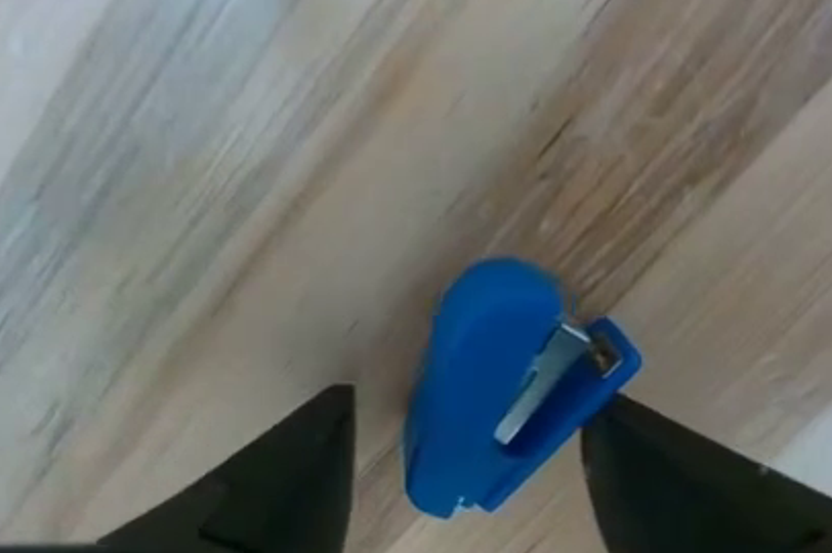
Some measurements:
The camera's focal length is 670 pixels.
[INFO] the small blue stapler located at (x=496, y=388) depth: 10 cm
[INFO] the small blue stapler located at (x=496, y=388) span across: 4 cm
[INFO] lens-to-wooden table located at (x=62, y=189) distance: 10 cm
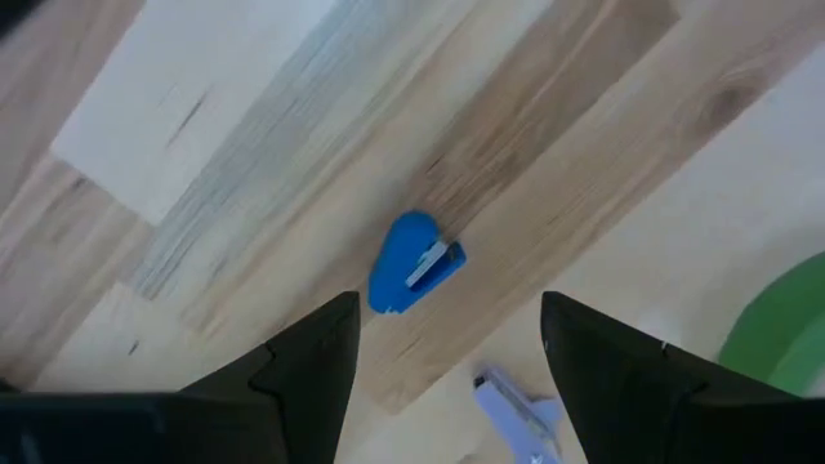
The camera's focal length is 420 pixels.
[INFO] the tiny blue stapler located at (x=410, y=263) depth: 15 cm
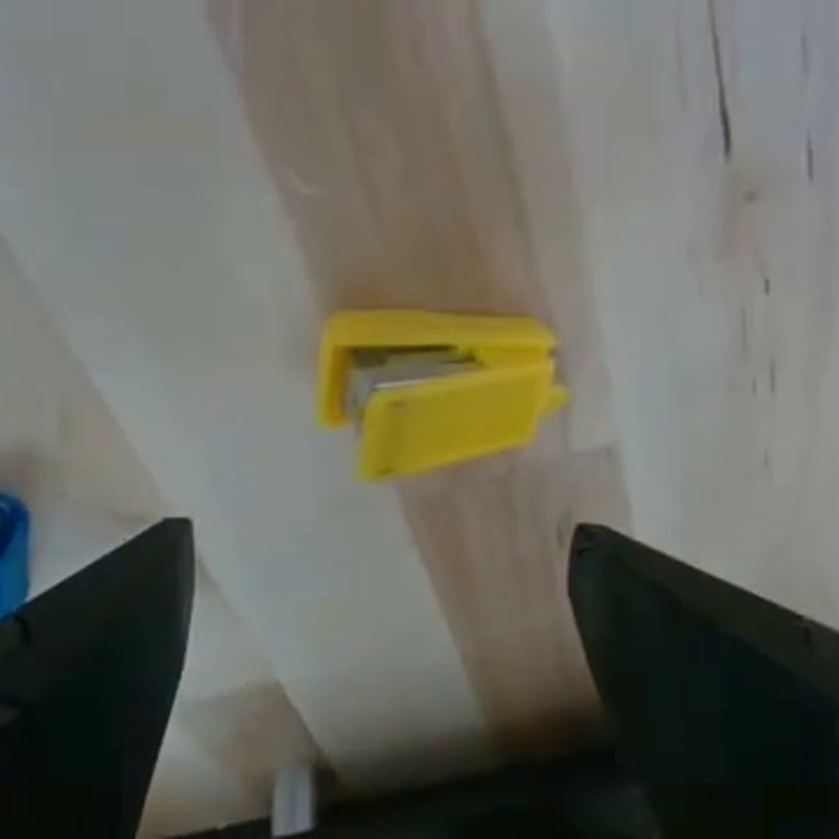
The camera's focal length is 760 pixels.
[INFO] the yellow stapler located at (x=439, y=395) depth: 11 cm
